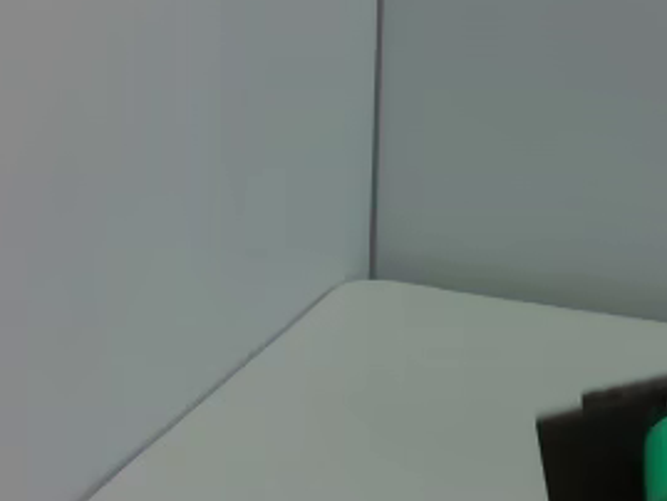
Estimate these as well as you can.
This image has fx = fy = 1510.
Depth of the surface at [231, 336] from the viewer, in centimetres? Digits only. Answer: 66.7
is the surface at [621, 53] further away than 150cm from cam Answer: no
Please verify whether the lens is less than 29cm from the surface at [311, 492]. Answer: no
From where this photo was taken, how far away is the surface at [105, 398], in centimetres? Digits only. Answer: 56.8
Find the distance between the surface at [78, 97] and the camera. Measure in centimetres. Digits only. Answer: 51.8
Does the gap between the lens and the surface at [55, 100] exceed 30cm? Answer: yes
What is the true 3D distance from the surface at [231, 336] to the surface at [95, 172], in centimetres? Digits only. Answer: 15.1
